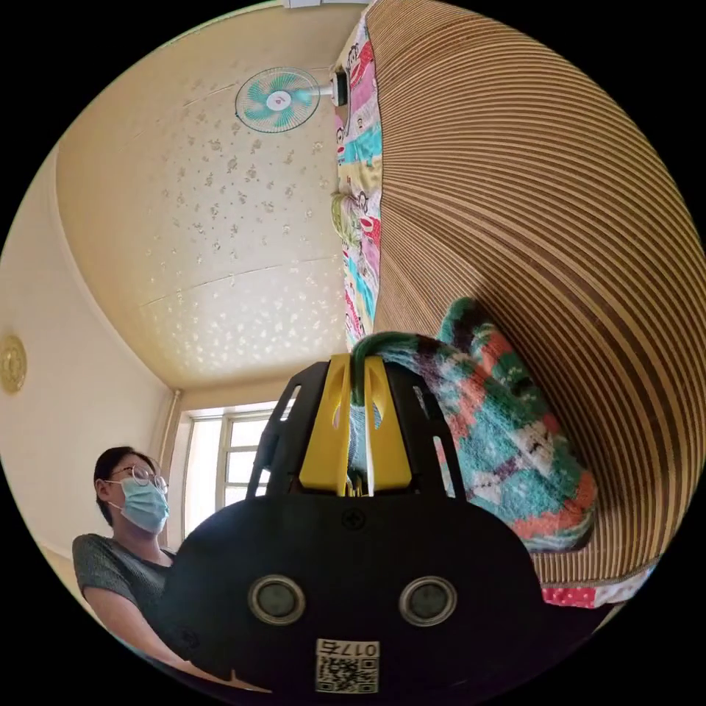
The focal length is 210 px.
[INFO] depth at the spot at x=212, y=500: 159.1 centimeters.
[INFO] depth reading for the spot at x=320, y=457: 6.7 centimeters.
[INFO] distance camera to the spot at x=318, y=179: 88.2 centimeters.
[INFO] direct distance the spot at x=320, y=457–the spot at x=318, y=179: 133.3 centimeters.
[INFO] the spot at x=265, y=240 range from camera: 114.0 centimeters.
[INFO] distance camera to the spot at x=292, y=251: 124.1 centimeters.
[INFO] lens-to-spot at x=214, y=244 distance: 107.2 centimeters.
